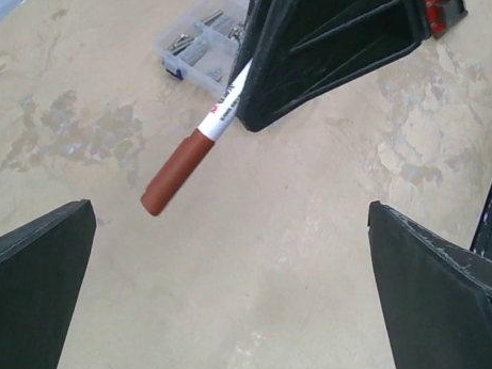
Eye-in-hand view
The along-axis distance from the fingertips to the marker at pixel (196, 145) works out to 1.8 in.
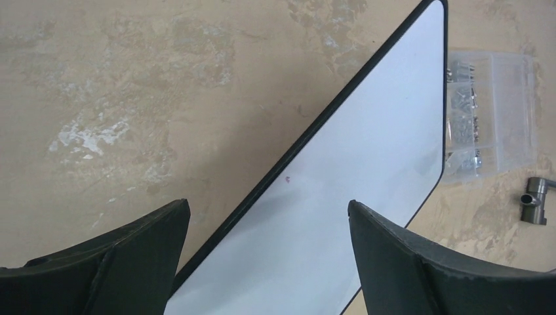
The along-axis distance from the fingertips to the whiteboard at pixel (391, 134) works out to 4.0 in.
